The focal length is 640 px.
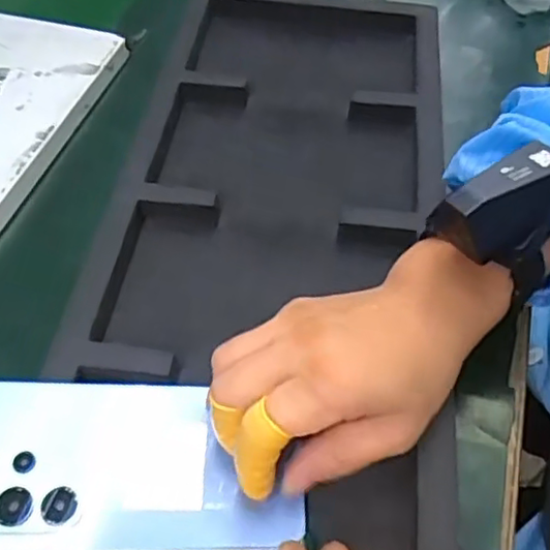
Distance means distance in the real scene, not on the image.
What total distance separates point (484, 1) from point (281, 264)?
1.196 ft

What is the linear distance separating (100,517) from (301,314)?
0.426 feet

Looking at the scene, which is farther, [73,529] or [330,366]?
[73,529]

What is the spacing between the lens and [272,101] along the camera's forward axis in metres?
0.499

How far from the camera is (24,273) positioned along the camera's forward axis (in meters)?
0.427

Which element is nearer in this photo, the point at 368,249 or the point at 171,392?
the point at 171,392

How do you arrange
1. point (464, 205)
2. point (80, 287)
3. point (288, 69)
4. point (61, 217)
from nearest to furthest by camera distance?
point (464, 205) → point (80, 287) → point (61, 217) → point (288, 69)

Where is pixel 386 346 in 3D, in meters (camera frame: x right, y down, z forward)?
(0.051, 0.032, 0.294)

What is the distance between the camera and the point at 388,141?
476 millimetres

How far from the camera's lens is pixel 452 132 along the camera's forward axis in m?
0.520

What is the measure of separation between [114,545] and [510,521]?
0.199 meters

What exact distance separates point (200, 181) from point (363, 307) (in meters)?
0.184

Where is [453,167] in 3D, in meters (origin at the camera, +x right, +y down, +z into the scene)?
(0.101, -0.061, 0.352)

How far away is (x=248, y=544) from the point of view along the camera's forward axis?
0.321m

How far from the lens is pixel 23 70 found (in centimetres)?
50.7

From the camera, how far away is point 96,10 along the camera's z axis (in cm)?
135.3

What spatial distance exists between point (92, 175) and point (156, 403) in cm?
19.9

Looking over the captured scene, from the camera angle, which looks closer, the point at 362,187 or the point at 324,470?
the point at 324,470

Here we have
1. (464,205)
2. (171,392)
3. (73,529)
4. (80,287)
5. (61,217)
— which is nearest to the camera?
(464,205)

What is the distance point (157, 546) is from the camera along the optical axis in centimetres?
31.6

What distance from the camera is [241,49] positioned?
20.65 inches

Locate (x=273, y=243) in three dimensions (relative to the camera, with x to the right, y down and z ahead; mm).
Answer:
(0, -22, 428)

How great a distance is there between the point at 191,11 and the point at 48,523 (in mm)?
420
